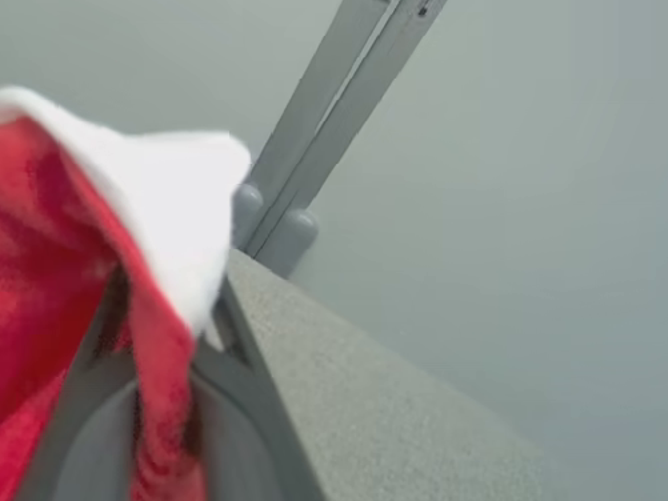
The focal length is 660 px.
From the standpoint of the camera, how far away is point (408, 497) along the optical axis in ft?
1.004

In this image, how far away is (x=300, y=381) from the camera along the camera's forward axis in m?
0.320

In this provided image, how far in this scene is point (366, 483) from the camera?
299 millimetres

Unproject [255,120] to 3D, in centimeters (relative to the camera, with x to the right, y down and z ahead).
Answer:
(-7.2, -12.3, 62.3)

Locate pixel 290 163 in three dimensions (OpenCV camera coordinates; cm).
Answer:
(-4.1, -8.3, 63.7)

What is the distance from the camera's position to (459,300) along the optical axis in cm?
66.1

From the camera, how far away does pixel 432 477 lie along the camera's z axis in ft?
1.063

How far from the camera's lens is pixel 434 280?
658 mm

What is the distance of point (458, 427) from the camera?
0.363m

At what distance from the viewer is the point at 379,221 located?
64.7 centimetres

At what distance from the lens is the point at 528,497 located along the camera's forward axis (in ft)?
1.161
